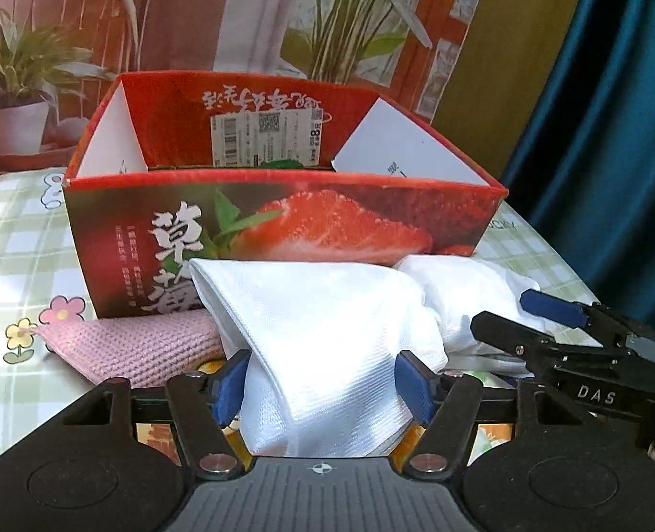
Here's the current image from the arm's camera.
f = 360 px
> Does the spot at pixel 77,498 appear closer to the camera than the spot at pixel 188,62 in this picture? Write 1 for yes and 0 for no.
1
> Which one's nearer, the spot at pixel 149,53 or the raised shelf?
This image doesn't seem to have a raised shelf in it.
